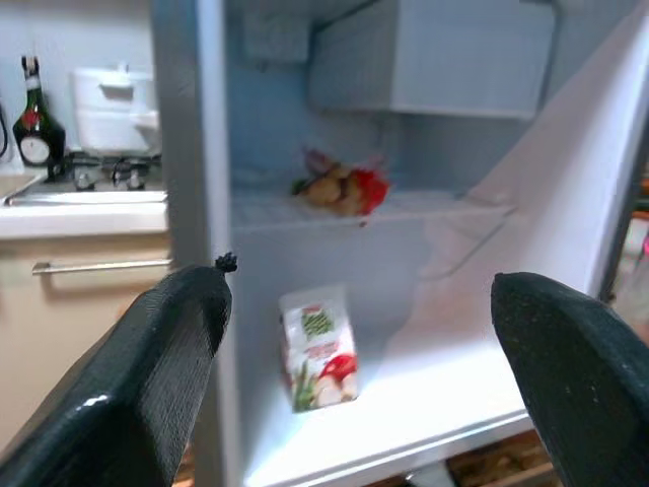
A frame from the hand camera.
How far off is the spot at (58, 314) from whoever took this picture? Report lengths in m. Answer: 0.676 m.
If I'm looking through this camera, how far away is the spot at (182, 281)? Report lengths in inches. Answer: 3.3 in.
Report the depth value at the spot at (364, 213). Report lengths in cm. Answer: 42.9 cm.
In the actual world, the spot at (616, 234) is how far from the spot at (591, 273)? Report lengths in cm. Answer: 4.4 cm.
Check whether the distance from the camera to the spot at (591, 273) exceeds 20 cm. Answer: Yes.
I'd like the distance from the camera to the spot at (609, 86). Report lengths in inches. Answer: 14.2 in.
